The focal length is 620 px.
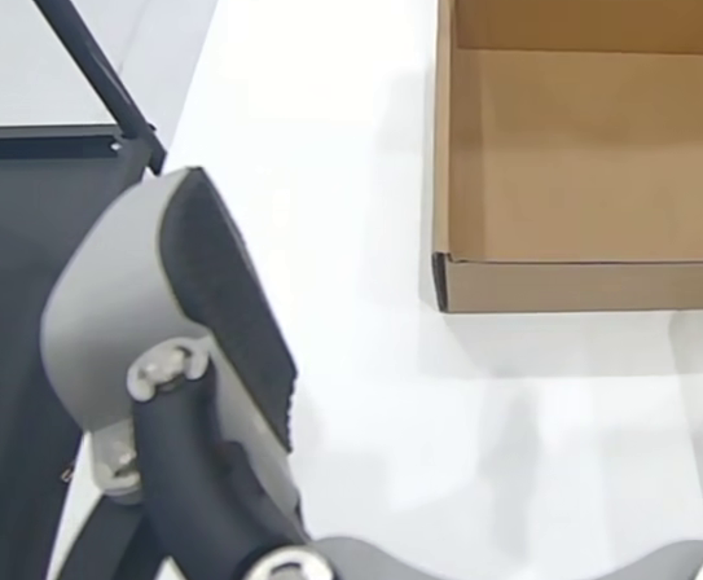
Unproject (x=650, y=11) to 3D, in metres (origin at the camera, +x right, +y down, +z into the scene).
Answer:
(0.200, -0.189, 0.372)

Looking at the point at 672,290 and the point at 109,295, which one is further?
the point at 672,290

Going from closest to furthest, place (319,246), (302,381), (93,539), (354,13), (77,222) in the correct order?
(93,539)
(302,381)
(319,246)
(354,13)
(77,222)

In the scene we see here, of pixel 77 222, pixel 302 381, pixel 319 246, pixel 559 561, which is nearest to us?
pixel 559 561

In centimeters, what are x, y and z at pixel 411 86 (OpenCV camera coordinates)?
(3.9, -14.1, 42.0)

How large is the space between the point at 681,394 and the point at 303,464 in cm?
19.4

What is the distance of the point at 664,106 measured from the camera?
382 millimetres

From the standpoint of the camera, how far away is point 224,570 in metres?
0.077

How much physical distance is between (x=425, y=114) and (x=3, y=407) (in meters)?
0.429

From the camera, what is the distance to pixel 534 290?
31.2cm

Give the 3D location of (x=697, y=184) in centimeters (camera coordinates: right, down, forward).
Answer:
(21.6, -6.4, 35.5)

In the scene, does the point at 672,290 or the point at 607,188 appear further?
the point at 607,188

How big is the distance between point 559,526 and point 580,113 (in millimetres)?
253

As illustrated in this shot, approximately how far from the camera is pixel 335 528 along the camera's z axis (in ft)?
1.009

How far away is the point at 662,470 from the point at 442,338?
0.423 ft

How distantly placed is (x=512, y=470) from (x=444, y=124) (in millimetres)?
176

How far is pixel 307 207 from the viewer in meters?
0.385

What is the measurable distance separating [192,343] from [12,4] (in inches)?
68.20

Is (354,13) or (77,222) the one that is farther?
(77,222)

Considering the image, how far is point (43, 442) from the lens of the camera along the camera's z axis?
0.572 meters

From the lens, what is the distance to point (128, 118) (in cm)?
64.8

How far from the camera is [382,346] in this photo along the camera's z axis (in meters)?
0.343

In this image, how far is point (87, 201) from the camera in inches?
26.28
